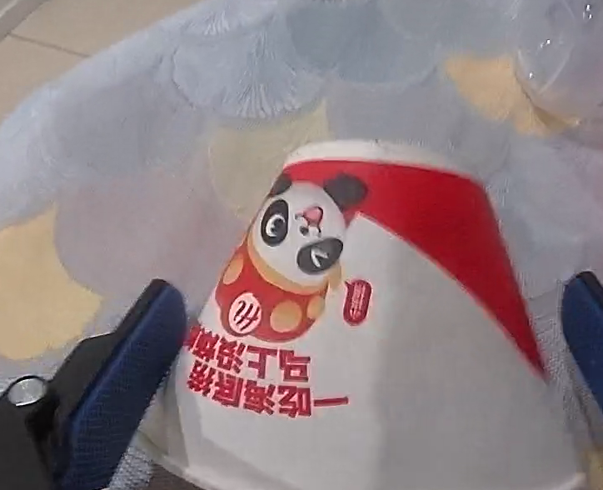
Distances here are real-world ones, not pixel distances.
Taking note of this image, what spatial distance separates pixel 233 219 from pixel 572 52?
120 mm

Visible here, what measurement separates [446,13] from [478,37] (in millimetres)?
18

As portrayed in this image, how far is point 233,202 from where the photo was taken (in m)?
0.152

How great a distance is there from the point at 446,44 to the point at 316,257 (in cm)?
13.4

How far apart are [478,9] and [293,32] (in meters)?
0.087

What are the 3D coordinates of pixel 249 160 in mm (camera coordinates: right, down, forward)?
(-17, -26, 161)

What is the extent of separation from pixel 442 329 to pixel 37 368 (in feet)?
0.340

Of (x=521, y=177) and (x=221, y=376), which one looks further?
(x=521, y=177)

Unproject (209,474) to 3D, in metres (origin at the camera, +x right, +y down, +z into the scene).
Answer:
(-0.020, 0.047, 0.095)

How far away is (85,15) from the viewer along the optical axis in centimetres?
138.4

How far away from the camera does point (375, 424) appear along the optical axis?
0.297ft

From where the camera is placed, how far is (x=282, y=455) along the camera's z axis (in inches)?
3.64

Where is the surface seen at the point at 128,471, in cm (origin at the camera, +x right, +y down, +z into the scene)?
(-4.5, 5.9, 11.7)

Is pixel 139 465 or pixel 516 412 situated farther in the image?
pixel 139 465

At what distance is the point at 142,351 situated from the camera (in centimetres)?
9.4

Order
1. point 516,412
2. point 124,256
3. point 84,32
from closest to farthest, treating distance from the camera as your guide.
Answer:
point 516,412
point 124,256
point 84,32

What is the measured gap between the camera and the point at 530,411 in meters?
0.092

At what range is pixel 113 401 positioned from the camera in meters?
0.083

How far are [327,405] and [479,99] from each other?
135 mm

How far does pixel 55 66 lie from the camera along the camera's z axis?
127.0 centimetres

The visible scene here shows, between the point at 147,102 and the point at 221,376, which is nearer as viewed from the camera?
the point at 221,376

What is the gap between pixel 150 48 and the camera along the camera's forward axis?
18.5cm

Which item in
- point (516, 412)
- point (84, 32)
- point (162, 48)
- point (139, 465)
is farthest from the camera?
point (84, 32)
